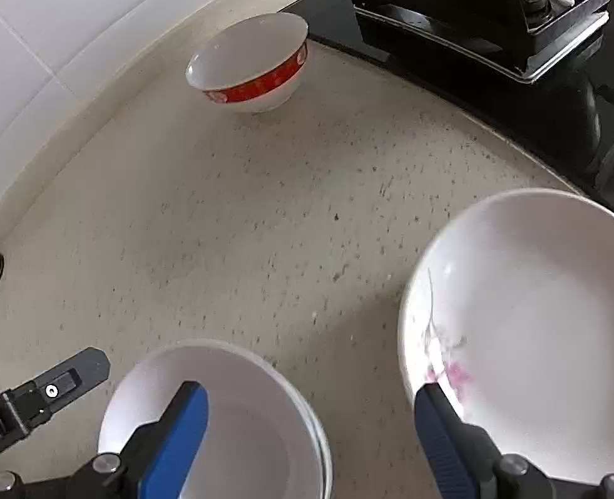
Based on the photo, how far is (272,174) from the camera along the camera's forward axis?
28.7 cm

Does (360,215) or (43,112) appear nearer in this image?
(360,215)

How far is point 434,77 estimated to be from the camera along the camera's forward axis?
287 millimetres

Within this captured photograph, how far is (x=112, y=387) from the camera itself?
0.25m

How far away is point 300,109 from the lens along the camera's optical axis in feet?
1.02

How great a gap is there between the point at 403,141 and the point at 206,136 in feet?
0.57

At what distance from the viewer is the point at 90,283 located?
30.0 centimetres

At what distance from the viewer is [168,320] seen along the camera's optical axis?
0.843ft

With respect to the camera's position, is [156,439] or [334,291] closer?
[156,439]

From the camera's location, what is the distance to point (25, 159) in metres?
0.38

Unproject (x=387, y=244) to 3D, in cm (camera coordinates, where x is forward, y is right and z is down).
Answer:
(23.4, 4.9, -0.4)

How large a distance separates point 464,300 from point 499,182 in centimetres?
9.5

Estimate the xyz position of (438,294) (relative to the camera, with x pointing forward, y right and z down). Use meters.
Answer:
(0.183, 0.065, 0.021)

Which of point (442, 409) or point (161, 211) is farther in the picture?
point (161, 211)

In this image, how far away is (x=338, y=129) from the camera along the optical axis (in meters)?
0.29

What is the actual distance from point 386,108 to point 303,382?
8.37 inches

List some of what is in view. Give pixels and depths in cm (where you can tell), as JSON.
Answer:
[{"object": "stove", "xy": [494, 34], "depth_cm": 25.1}, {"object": "red-banded bowl", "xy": [253, 64]}, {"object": "flowered plate", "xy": [557, 332], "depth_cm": 17.6}]

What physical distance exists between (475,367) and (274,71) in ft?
0.78
